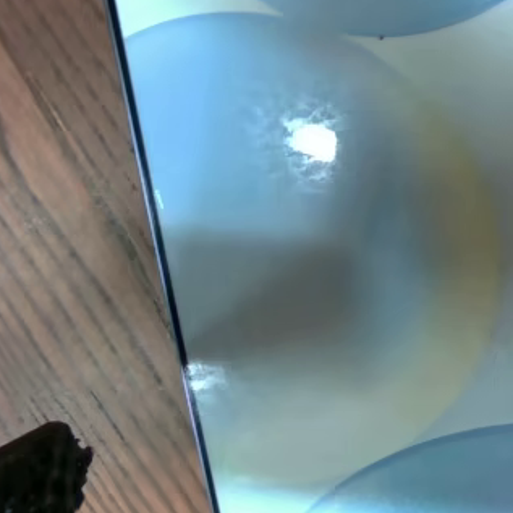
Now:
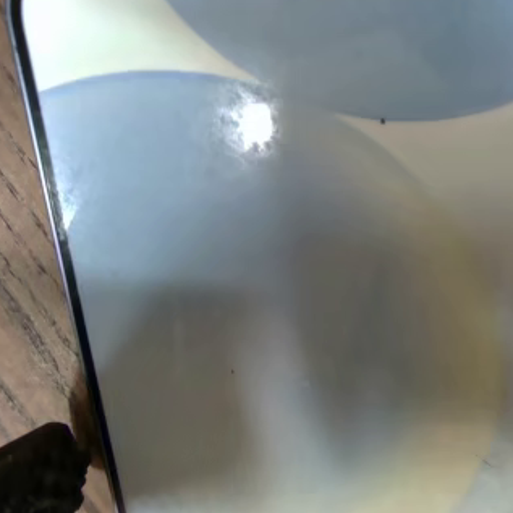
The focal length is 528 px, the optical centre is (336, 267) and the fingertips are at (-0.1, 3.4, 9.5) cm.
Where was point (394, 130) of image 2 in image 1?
[390, 44]
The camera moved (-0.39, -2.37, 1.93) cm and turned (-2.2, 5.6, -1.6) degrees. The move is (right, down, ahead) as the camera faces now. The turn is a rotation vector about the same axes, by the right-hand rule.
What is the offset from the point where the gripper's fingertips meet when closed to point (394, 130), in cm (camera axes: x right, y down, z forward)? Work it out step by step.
In image 1: (390, 44)
Lens distortion: small
Without the rotation = (390, 44) rotated by (2.2, -5.6, 1.6) degrees = (345, 22)
Parallax in y = 22 - 130 = -108 px
Pixels from centre = 22 - 267 = -245 px
Depth = (focal length × move down - pixels from centre × move ahead) / parallax = (528 × (-2.37) - (-245) × 1.93) / (-108) = (-1251.36 - (-472.85)) / (-108) = -778.51 / (-108) = 7.2 cm
Right of the camera = (x - centre x) × depth / focal length = (394 - 336) × 7.2 / 528 = 0.8 cm
Down from the camera = (y - centre y) × depth / focal length = (130 - 267) × 7.2 / 528 = -1.9 cm
Offset = (right, down, depth) - fingertips = (0.8, -1.9, 7.2) - (-0.1, 3.4, 9.5) = (0.9, -5.3, -2.3) cm
Between the fingers? no
